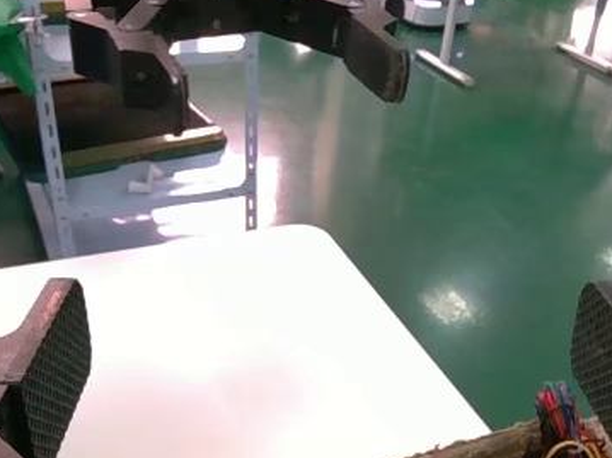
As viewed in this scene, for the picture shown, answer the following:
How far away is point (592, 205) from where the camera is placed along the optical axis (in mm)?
2592

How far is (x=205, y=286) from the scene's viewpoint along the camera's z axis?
103.3 cm

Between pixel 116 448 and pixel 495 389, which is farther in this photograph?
pixel 495 389

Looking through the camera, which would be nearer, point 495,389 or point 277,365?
point 277,365

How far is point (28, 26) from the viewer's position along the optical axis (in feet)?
4.486

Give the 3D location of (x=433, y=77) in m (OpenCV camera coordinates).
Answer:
(0.589, -0.705, 3.514)

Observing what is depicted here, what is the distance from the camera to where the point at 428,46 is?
3.812m

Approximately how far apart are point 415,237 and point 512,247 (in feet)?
0.981

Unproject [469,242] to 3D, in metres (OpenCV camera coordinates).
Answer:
(0.505, 0.044, 2.332)

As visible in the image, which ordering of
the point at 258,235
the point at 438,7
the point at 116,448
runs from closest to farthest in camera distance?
1. the point at 116,448
2. the point at 258,235
3. the point at 438,7

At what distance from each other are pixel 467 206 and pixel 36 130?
140.1 centimetres

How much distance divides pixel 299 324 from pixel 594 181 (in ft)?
6.815

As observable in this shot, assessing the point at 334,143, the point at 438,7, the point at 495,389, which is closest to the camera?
the point at 495,389

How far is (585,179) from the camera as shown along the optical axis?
2737 millimetres

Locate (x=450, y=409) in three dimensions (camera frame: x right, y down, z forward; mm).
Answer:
(166, 209, 859)

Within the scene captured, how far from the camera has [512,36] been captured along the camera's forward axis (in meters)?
4.107

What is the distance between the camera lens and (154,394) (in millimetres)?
849

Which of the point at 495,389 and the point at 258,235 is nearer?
the point at 258,235

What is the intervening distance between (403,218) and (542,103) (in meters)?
1.282

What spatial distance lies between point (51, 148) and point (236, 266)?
71.5 centimetres

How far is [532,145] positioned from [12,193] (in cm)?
193.9

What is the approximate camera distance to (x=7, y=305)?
3.172 ft

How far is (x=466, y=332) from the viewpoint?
196.5 centimetres
